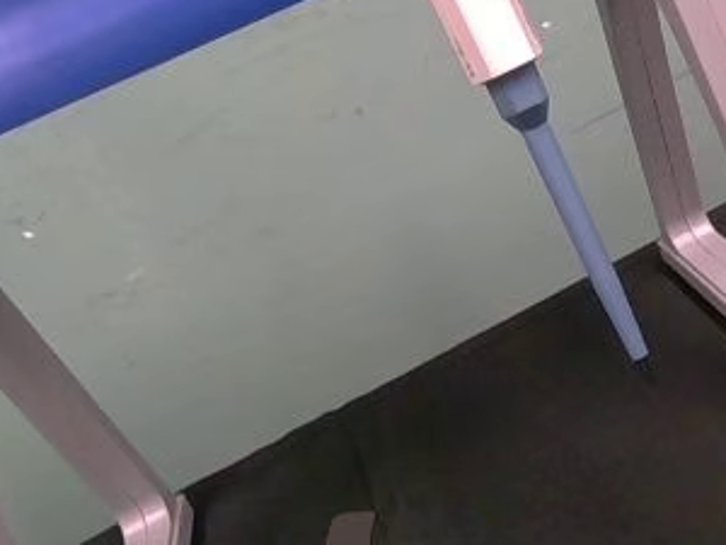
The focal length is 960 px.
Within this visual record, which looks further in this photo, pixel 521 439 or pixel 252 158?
pixel 252 158

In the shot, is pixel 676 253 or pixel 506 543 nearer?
pixel 506 543

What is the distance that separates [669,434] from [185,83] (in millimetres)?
433

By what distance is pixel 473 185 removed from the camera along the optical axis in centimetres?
71.9

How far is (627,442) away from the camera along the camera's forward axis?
0.345 meters

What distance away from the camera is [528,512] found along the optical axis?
342mm

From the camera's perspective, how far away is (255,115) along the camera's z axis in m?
0.672

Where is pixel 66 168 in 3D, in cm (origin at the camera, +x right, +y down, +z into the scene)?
(-19.2, -7.1, 67.1)

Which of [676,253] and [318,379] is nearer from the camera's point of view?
[676,253]

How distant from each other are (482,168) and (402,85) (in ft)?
0.292

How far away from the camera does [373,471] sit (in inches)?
15.95

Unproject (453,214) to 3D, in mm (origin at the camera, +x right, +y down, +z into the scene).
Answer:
(69, -44, 728)

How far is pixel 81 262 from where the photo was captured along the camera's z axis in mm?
704

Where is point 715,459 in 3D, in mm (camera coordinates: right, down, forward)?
(118, 63, 316)

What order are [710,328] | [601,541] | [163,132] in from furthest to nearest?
[163,132], [710,328], [601,541]

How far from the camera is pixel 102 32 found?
0.943 feet

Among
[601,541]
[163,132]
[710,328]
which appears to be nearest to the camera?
[601,541]

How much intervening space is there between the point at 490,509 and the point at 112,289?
43.1 cm

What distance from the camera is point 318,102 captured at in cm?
67.5

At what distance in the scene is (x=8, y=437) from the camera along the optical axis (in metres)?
0.750

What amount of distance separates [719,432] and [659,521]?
0.135 ft

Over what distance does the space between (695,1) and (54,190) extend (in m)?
0.504

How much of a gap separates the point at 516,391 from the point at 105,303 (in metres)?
0.402
